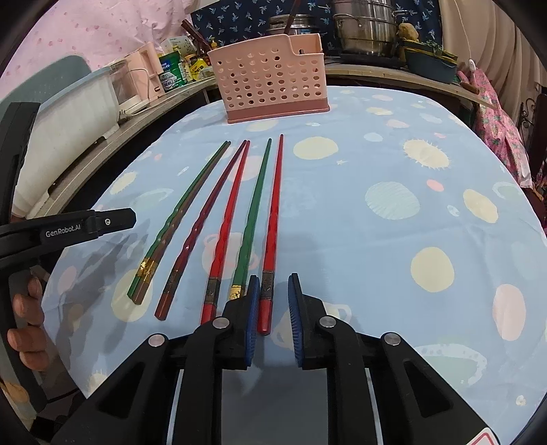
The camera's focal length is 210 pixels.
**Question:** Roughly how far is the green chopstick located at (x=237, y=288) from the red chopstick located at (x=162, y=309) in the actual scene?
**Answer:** approx 0.060 meters

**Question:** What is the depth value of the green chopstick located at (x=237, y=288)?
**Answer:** 0.131 meters, roughly.

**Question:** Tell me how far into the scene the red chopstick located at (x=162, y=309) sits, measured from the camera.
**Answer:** About 0.130 meters.

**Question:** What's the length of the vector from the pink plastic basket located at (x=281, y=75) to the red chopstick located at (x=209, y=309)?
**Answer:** About 0.340 meters.

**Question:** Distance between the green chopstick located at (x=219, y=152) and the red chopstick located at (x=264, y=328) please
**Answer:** Straight line: 0.232 meters.

